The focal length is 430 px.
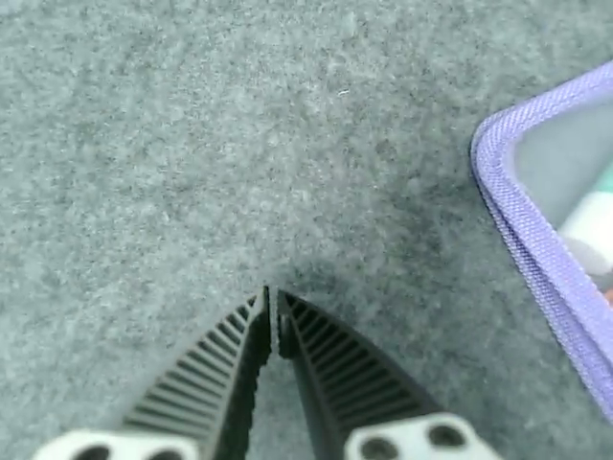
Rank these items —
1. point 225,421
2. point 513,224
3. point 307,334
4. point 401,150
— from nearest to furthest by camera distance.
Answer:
1. point 225,421
2. point 307,334
3. point 513,224
4. point 401,150

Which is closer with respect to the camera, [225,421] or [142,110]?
[225,421]

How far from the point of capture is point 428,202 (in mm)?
163

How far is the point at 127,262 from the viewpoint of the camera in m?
0.15

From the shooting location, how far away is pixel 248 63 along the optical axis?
0.578ft

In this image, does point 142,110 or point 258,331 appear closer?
point 258,331

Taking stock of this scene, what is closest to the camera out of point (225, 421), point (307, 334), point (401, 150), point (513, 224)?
point (225, 421)

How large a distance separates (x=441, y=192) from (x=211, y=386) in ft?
0.37

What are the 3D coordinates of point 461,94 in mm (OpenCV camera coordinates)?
(63, -55, 176)

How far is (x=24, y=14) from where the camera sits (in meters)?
0.18

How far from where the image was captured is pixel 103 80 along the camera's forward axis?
172mm

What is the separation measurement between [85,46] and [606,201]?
20.6 centimetres

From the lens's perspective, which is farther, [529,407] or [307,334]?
[529,407]

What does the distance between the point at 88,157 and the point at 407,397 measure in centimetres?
14.2

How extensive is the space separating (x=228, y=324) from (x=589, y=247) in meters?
0.12

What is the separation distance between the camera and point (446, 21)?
0.18 m

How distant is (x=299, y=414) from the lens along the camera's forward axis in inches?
5.69

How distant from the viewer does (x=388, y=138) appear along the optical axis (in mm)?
170

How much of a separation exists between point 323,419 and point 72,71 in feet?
0.54

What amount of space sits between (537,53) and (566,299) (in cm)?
10.7

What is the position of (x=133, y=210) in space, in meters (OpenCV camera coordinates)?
(-0.063, -0.007, 0.159)

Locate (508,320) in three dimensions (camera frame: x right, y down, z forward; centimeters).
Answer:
(7.2, 3.2, 15.4)

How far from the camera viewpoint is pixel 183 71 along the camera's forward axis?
0.572 ft
